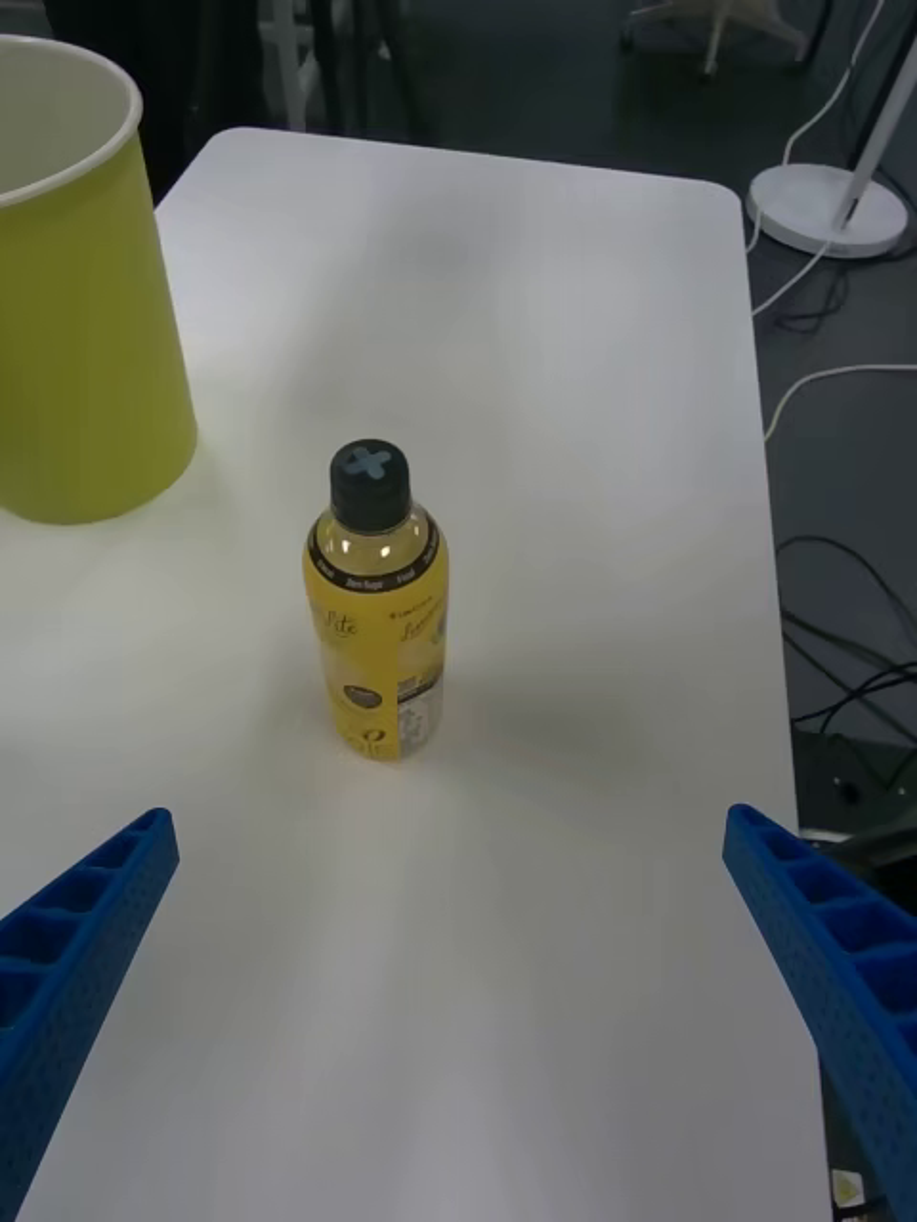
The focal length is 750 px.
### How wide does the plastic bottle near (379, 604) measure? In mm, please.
60 mm

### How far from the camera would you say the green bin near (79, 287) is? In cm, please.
39.6 cm

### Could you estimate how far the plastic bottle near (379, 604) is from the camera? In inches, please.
12.0 in

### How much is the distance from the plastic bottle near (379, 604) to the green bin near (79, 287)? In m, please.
0.256 m

